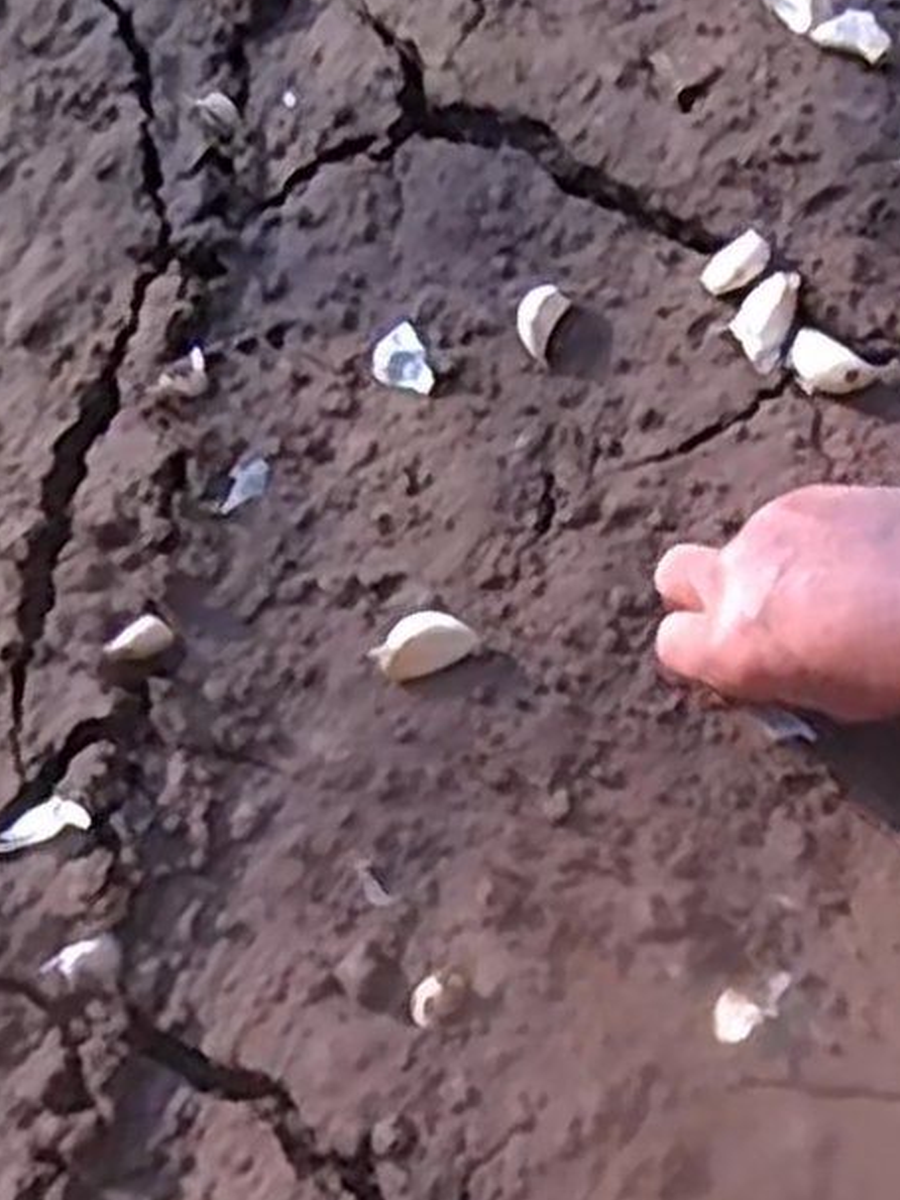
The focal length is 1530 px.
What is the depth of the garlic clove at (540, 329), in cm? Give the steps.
Endpoints: (555, 284), (526, 353)
True size ~ 2.8 cm
Size in pixels = sqrt((555 - 526)**2 + (353 - 284)**2) = 75 px
Depth = focal length * true size / size in pixels = 1530 * 2.8 / 75 = 57.1 cm
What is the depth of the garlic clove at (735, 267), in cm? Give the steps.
Endpoints: (704, 289), (768, 241)
True size ~ 3.0 cm
Size in pixels = sqrt((768 - 704)**2 + (289 - 241)**2) = 80 px
Depth = focal length * true size / size in pixels = 1530 * 3.0 / 80 = 57.4 cm
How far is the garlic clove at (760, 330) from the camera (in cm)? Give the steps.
Endpoints: (792, 271), (759, 374)
True size ~ 4.0 cm
Size in pixels = sqrt((792 - 759)**2 + (374 - 271)**2) = 108 px
Depth = focal length * true size / size in pixels = 1530 * 4.0 / 108 = 56.7 cm
